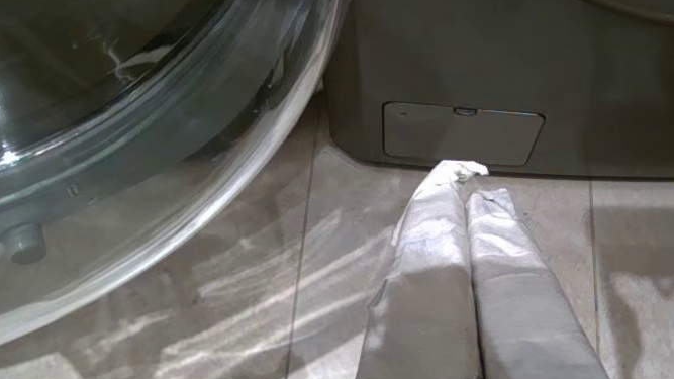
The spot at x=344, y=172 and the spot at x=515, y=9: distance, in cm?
Looks like 32.6 centimetres.
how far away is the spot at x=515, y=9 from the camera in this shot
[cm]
Close to 51.2 centimetres.
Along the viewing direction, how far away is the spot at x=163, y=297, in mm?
I'd estimate 731 millimetres.
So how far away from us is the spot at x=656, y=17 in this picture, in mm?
The spot at x=656, y=17 sits about 495 millimetres away.
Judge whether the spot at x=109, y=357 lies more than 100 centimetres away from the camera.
Nope.
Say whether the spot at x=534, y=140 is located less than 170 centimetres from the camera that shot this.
Yep.
